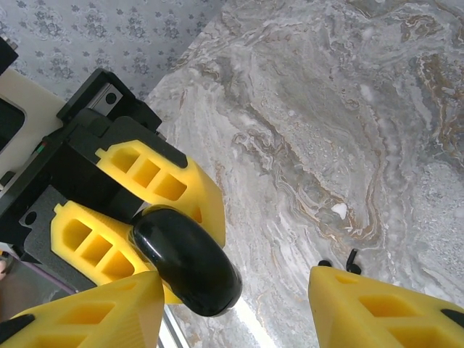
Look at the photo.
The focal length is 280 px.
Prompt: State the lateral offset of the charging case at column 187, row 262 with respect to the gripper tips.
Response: Left: 0.6 inches.

